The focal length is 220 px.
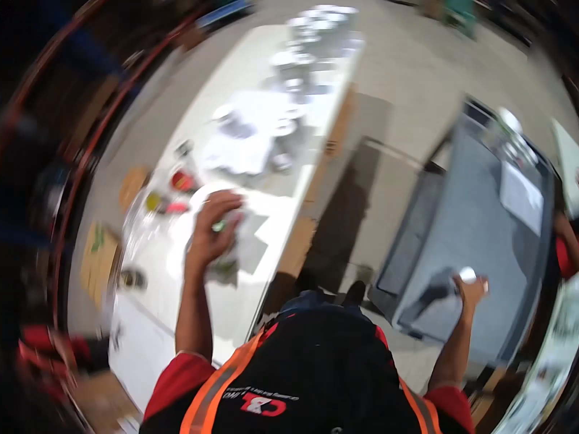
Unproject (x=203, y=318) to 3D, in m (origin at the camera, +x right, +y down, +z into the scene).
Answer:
(-0.169, 0.198, 0.381)

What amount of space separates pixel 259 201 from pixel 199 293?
0.451 meters

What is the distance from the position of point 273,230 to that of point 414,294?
1.673 ft

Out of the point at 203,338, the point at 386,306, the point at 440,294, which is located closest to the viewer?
the point at 203,338

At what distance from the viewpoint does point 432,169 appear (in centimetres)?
117.1

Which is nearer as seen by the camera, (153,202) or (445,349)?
(445,349)

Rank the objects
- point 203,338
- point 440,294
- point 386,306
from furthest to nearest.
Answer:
point 386,306
point 440,294
point 203,338

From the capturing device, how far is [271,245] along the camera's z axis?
754mm

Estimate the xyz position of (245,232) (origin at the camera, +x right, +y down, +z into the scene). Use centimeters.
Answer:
(-15.3, 5.4, 77.0)

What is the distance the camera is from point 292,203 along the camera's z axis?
0.769m

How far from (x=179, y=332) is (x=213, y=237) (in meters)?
0.213

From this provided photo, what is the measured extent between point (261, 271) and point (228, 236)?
383mm

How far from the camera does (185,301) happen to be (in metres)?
0.367

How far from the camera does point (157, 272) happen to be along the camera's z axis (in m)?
0.791

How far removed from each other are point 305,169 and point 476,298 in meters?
0.708

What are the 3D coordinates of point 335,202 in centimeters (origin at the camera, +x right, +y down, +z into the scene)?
(32.0, -10.1, 153.7)

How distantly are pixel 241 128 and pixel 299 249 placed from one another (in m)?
0.647

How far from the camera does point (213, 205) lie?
364mm

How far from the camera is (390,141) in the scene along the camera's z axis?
1411 millimetres

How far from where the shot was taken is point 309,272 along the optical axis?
5.087 feet

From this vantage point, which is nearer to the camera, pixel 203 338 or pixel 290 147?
pixel 203 338

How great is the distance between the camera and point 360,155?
1.530 metres

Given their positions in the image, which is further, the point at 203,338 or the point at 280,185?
the point at 280,185
